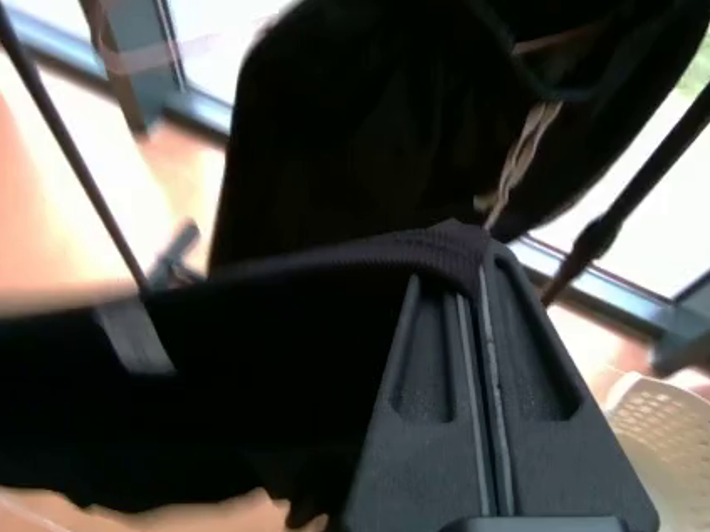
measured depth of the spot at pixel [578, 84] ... 0.37 metres.
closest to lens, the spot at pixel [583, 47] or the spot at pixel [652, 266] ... The spot at pixel [583, 47].
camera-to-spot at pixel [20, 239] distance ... 1.27 metres.
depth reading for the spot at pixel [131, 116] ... 1.39 metres.
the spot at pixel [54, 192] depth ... 1.32 metres.
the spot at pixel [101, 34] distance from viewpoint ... 1.21 metres.
